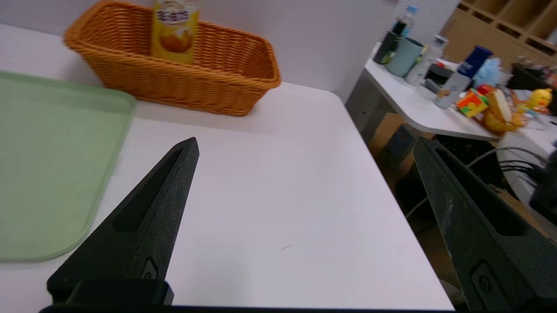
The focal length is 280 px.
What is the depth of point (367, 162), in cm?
49.4
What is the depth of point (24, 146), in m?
0.32
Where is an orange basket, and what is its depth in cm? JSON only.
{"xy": [217, 85], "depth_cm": 41.0}
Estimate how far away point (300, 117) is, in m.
0.54
